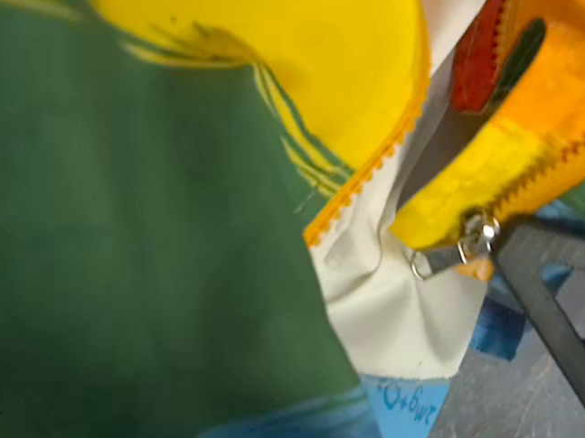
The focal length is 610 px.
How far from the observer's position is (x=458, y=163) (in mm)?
163

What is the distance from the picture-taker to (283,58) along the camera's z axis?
11.5 centimetres

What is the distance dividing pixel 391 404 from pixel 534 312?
6.0 cm

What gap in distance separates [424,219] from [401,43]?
62mm

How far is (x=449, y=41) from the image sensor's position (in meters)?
0.136

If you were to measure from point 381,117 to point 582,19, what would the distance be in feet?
0.354

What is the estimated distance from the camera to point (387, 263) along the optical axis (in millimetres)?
180

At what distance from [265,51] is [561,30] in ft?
0.298

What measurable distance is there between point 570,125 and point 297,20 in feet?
0.283

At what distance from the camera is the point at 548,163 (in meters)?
0.161

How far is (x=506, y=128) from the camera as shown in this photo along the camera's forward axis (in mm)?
158

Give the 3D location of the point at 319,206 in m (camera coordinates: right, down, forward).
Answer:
(0.007, -0.003, 0.135)

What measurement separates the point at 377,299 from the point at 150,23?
0.107 metres

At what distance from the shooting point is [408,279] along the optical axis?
0.613 ft

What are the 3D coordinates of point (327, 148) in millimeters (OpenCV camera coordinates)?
(8, -14, 129)

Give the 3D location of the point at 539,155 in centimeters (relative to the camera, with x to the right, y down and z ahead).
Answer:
(6.9, -1.6, 16.0)

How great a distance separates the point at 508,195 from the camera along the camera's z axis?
16.8 cm

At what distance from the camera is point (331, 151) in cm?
13.0
